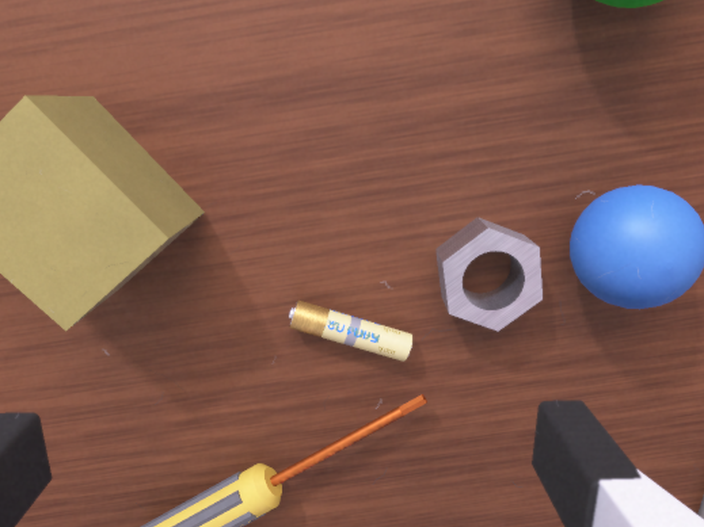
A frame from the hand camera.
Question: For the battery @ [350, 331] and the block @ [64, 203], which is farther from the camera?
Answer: The battery

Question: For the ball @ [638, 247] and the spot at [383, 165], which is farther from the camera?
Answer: The spot at [383, 165]

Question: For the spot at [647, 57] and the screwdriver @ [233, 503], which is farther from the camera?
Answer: The screwdriver @ [233, 503]

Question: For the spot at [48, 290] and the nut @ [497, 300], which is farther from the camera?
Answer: The nut @ [497, 300]

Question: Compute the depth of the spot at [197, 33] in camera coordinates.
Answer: Around 171 millimeters

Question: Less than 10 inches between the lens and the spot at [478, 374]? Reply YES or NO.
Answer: YES

